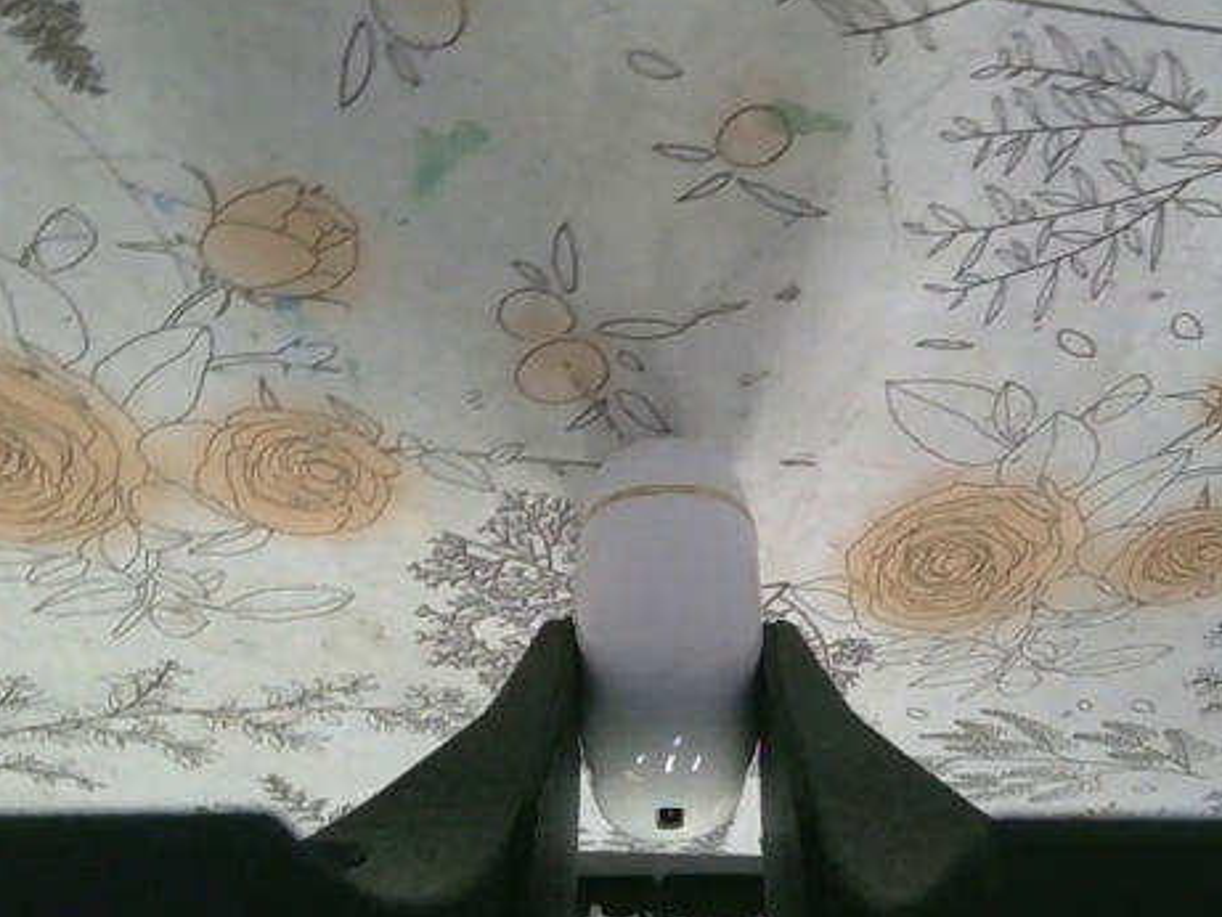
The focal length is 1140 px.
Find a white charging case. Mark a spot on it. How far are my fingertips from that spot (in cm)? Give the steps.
Where the fingertips would meet: at (682, 633), depth ≈ 14.9 cm
White charging case: at (664, 571), depth ≈ 12.6 cm
Ahead = object depth - fingertip depth = 12.6 - 14.9 = -2.3 cm
Right of the fingertips ≈ -0.2 cm
Down from the fingertips ≈ -1.0 cm
Straight-line distance = √(ahead² + right² + down²) = √((-2.3)² + (-0.2)² + (-1.0)²) = 2.5 cm
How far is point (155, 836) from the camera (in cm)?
3.5
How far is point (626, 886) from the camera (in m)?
0.280
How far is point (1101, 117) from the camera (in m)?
0.134
